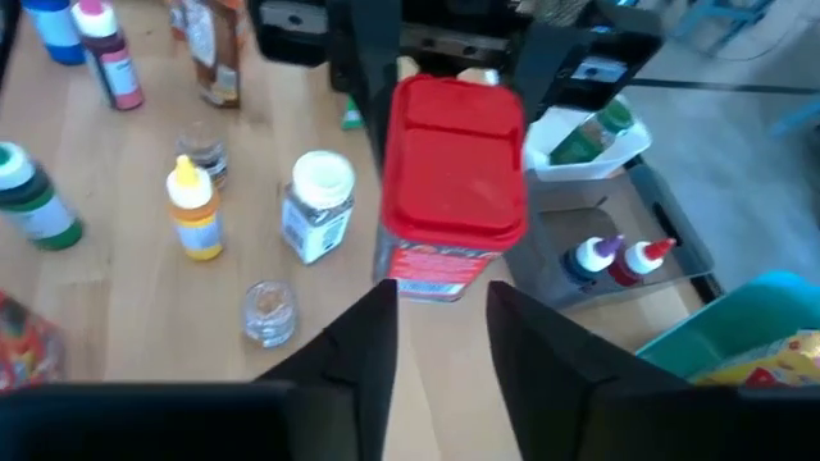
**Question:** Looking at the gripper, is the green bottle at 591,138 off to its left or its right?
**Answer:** To reach the green bottle at 591,138, the hand has to go right.

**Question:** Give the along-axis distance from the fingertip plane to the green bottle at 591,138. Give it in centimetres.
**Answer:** The along-axis distance from the fingertips to the green bottle at 591,138 works out to 39.1 cm.

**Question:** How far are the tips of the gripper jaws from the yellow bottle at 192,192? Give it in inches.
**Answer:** The Euclidean distance from the gripper fingertips to the yellow bottle at 192,192 is 9.4 in.

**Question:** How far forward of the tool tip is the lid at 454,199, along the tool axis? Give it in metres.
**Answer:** To be level with the lid at 454,199, the gripper must still advance 0.031 m.

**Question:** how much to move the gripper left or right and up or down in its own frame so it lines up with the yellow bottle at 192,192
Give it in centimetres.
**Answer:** In the gripper's own frame, pointing the fingers straight at the yellow bottle at 192,192 calls for a shift of 15.9 cm left and 2.2 cm down.

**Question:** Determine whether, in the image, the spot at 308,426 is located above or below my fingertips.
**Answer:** The spot at 308,426 appears below the fingertips in the image.

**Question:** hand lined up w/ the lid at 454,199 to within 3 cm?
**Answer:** Yep

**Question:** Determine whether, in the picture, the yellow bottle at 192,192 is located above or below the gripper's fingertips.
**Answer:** In the picture, the yellow bottle at 192,192 is above the gripper's fingertips.

